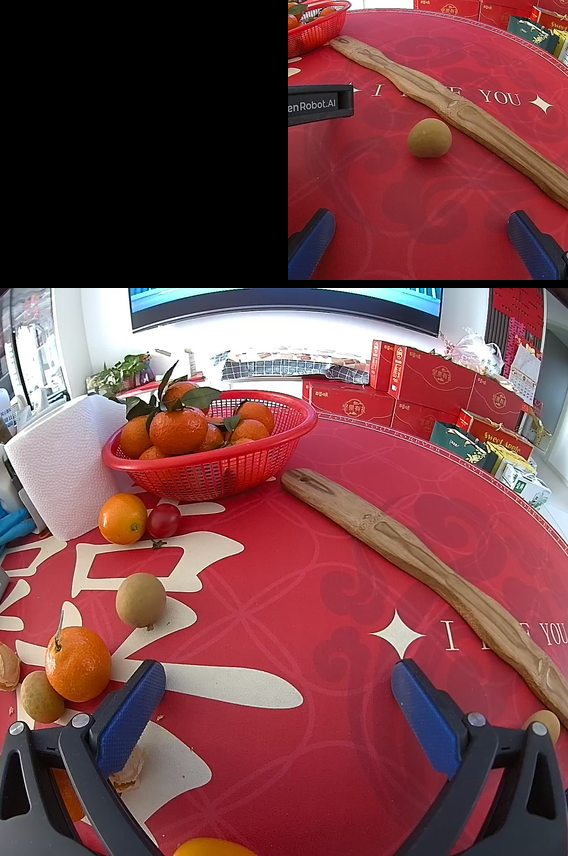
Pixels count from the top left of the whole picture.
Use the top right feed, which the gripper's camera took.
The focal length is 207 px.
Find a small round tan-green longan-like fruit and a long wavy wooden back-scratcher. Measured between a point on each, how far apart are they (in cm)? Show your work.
Small round tan-green longan-like fruit: at (428, 138), depth ~ 12.2 cm
Long wavy wooden back-scratcher: at (485, 127), depth ~ 14.4 cm
Gap across the image ~ 4.3 cm
Depth gap = 14.4 - 12.2 = 2.2 cm
Total distance = sqrt(gap across the image**2 + depth gap**2) = sqrt(4.3**2 + 2.2**2) = 4.8 cm
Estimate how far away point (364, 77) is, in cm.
19.7
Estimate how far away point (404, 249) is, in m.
0.102
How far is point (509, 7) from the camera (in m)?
0.986
